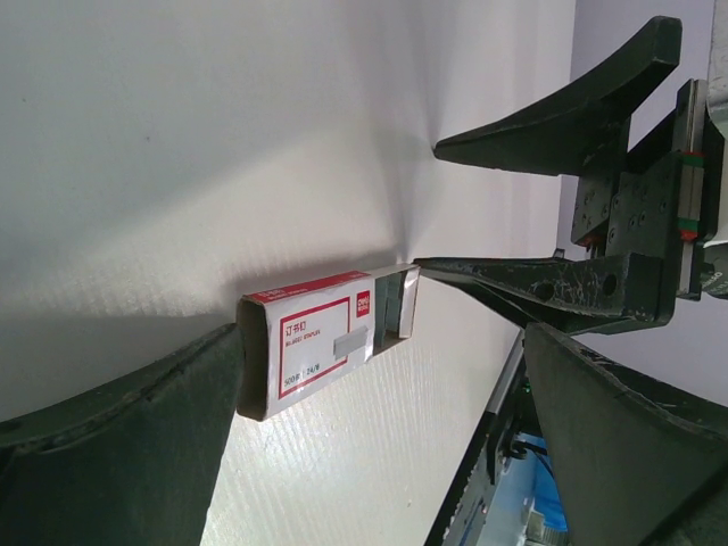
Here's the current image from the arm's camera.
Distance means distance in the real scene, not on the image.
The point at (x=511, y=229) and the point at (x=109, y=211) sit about 399 mm from each other.
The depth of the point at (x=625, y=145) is 217 mm.
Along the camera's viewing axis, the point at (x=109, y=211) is 114 mm out.
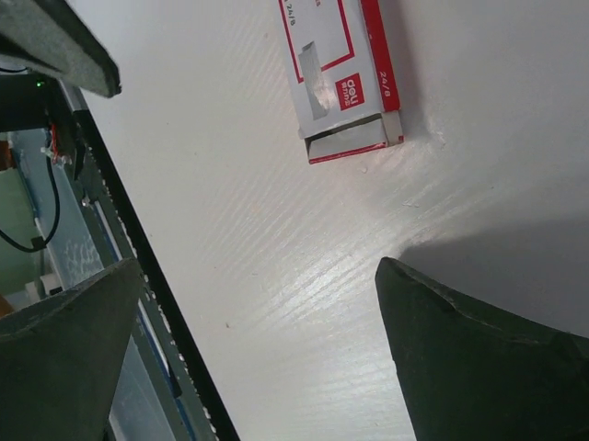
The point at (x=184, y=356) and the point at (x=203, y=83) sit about 245 mm from each other.
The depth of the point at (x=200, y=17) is 202 mm.
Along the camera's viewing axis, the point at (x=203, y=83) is 214 mm out.
